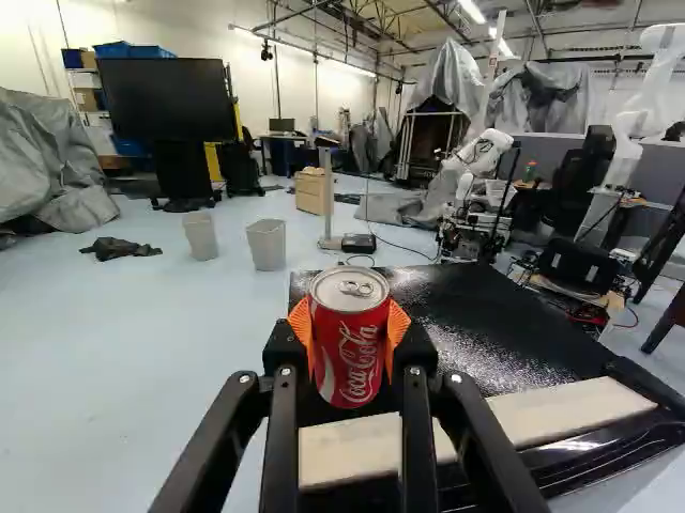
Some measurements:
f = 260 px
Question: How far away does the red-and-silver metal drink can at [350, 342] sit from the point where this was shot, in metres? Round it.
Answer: 0.18

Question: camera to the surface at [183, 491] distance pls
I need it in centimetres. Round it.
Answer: 8

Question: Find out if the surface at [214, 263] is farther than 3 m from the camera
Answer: No

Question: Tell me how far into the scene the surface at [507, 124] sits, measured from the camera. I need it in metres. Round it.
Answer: 3.13

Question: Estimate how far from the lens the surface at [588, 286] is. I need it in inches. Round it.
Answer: 52

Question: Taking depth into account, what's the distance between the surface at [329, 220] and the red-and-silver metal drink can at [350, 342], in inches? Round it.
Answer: 100

